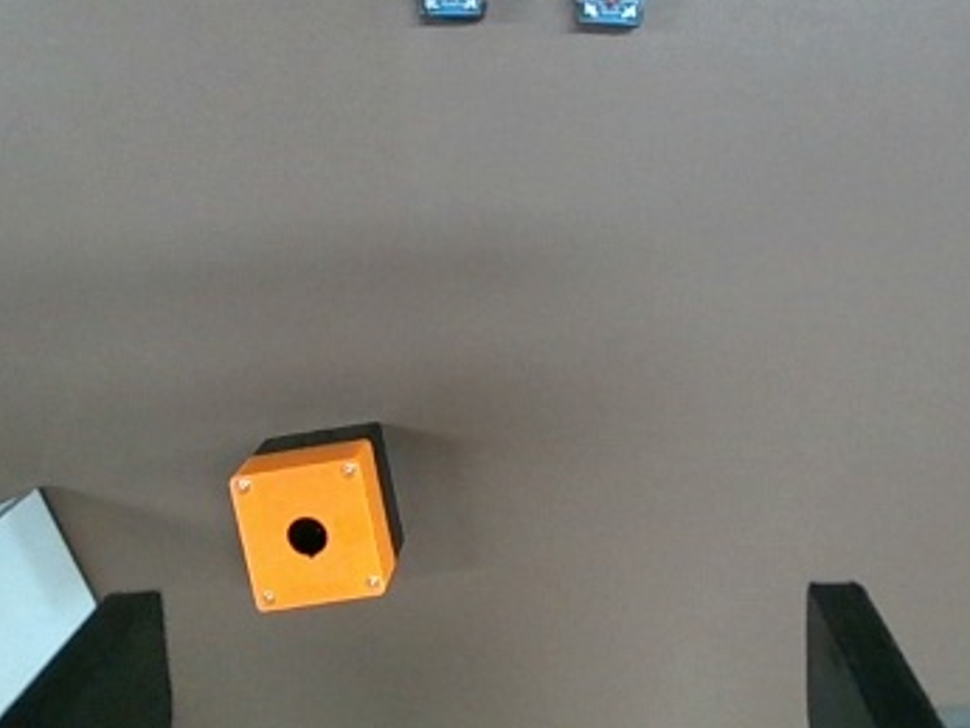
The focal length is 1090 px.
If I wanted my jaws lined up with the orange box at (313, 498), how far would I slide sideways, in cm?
left 11.8 centimetres
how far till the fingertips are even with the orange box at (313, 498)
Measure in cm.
40.6 centimetres
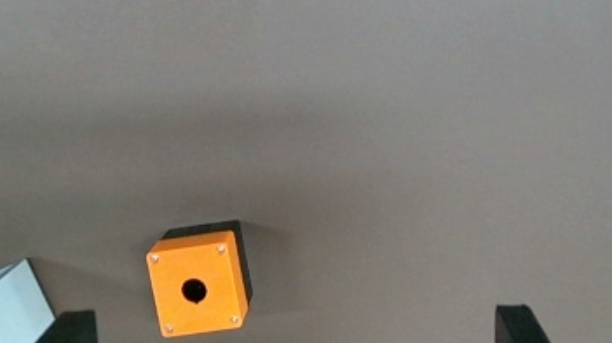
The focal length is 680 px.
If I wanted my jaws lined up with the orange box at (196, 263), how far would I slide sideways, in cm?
left 11.2 centimetres
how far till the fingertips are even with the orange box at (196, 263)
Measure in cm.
40.5 centimetres
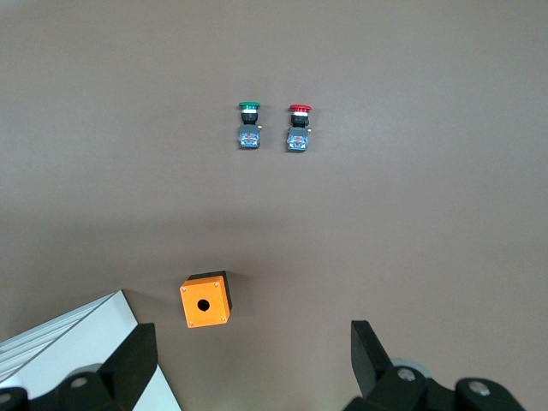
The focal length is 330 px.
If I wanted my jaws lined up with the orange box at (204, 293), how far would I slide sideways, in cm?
left 11.2 centimetres
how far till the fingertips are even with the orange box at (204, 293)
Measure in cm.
40.6 centimetres
